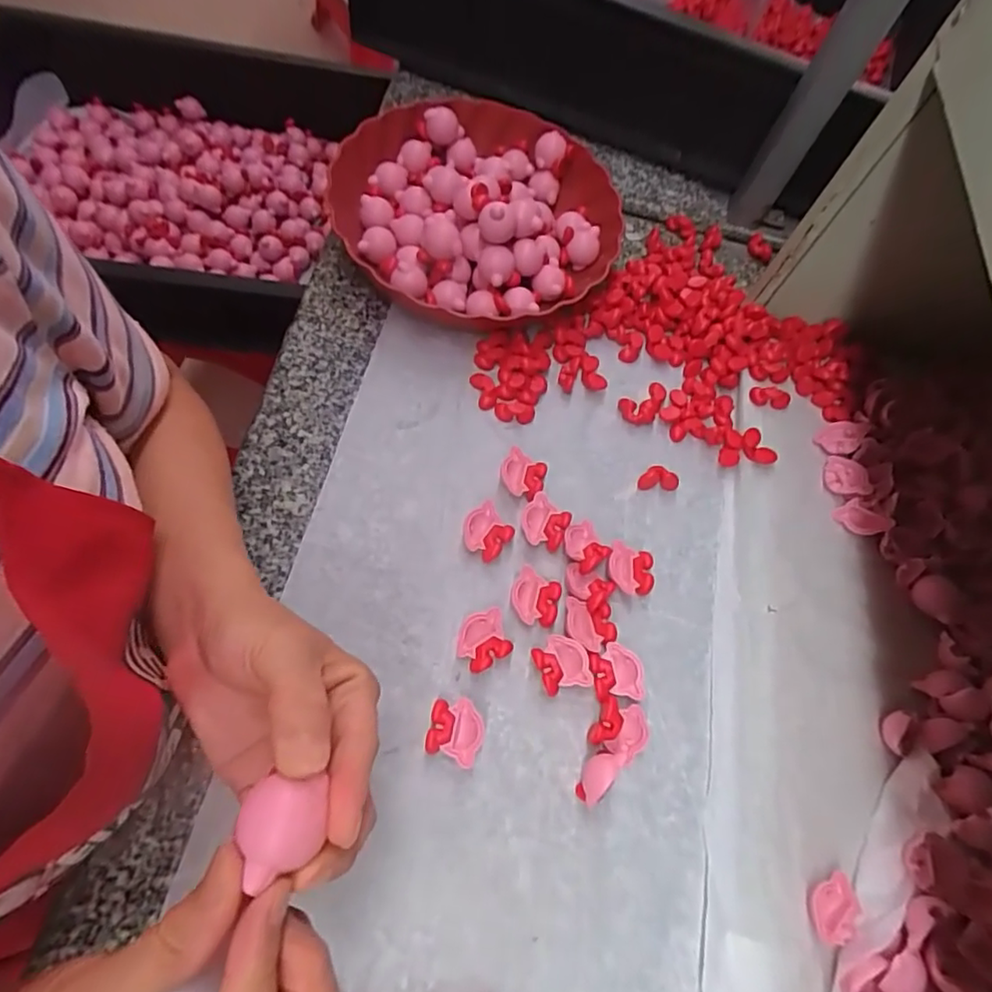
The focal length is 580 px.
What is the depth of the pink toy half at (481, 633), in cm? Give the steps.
Edges: (456, 649), (501, 617)
Physical span ≈ 3.7 cm
Apparent span = √((501 − 456)² + (649 − 617)²) = 55 px
Distance from the camera = focal length × physical span / apparent span = 580 × 3.7 / 55 = 39.0 cm
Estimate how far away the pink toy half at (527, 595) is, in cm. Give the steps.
Edges: (533, 569), (520, 621)
Physical span ≈ 3.6 cm
Apparent span = √((533 − 520)² + (621 − 569)²) = 54 px
Distance from the camera = focal length × physical span / apparent span = 580 × 3.6 / 54 = 38.7 cm
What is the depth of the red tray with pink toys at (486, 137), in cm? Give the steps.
Edges: (327, 213), (621, 213)
Physical span ≈ 25.2 cm
Apparent span = 621 − 327 = 294 px
Distance from the camera = focal length × physical span / apparent span = 580 × 25.2 / 294 = 49.7 cm
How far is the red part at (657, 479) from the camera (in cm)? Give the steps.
Edges: (637, 480), (679, 482)
Physical span ≈ 3.3 cm
Apparent span = √((679 − 637)² + (482 − 480)²) = 42 px
Distance from the camera = focal length × physical span / apparent span = 580 × 3.3 / 42 = 45.6 cm
